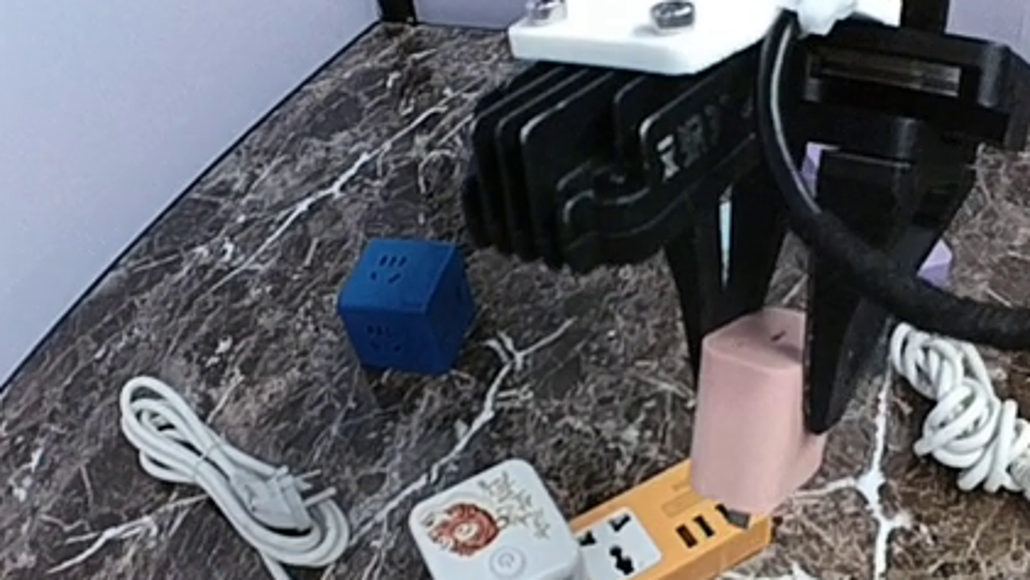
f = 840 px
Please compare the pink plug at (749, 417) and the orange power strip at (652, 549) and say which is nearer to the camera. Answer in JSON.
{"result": "pink plug"}
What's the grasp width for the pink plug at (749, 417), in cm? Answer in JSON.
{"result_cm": 2.6}
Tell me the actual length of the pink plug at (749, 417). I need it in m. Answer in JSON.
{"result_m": 0.054}
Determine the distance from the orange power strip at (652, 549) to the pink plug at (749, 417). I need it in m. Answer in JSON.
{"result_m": 0.190}
